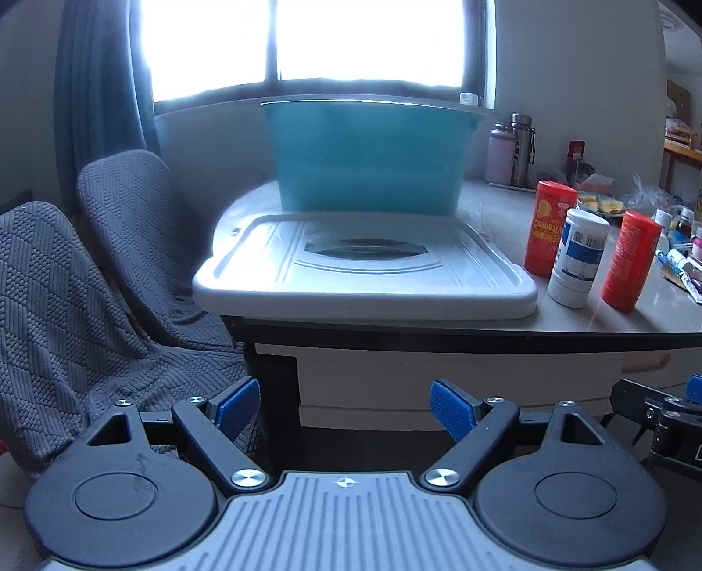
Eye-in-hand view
3D distance between the spot at pixel (x=243, y=243) and the spot at pixel (x=447, y=86) = 104.7cm.
distance from camera to the spot at pixel (x=447, y=86) = 96.3cm.
the spot at pixel (x=203, y=115) or the spot at pixel (x=347, y=130) in front = The spot at pixel (x=347, y=130).
nearest pick (the spot at pixel (x=217, y=76), the spot at pixel (x=243, y=243)) = The spot at pixel (x=243, y=243).
measured distance the spot at pixel (x=203, y=115) to the spot at pixel (x=582, y=105) = 134.1cm.
the spot at pixel (x=582, y=105) depth = 79.4cm.
